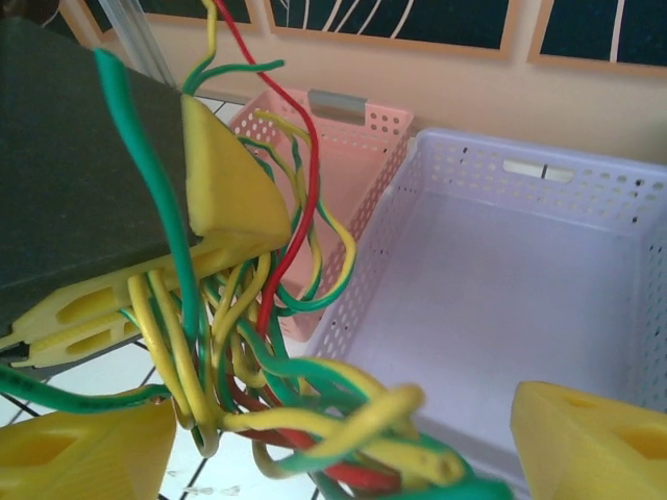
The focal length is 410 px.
Depth check: is the spot at (98, 470) in front of the spot at (485, 277) from the camera's point of view? Format: JSON
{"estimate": true}

Depth check: is the spot at (383, 318) in front of the spot at (162, 408) from the camera's point of view? Format: JSON
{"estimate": false}

Depth check: is the spot at (368, 106) in front of the spot at (78, 408) from the camera's point of view? Format: JSON
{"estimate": false}

I need the actual distance from the spot at (157, 188) to the spot at (98, 470), not the on-screen one. In centimetres, please. Format: JSON
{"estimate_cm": 4.7}

Range to the spot at (157, 188)? In centimetres, please. Format: JSON
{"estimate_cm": 6.9}

what's the real distance the spot at (78, 408) to the spot at (368, 106)
In centimetres, please. Format: JSON
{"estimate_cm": 47.2}

